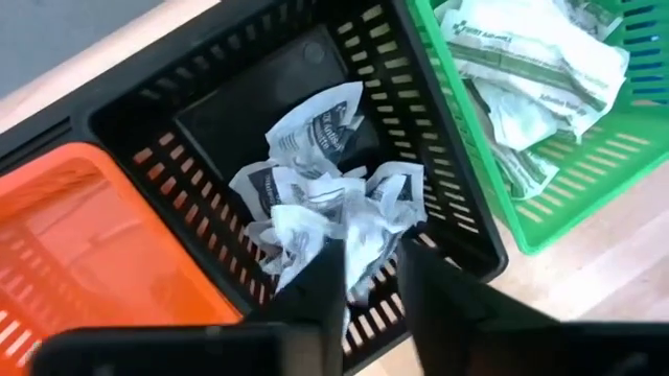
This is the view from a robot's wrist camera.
Work out how far the black bin @ 303,124 is from the camera's viewpoint.
6.2 in
Looking down from my wrist, is the black bin @ 303,124 off to my left?
yes
Up or down in the image to point at the black bin @ 303,124?
up
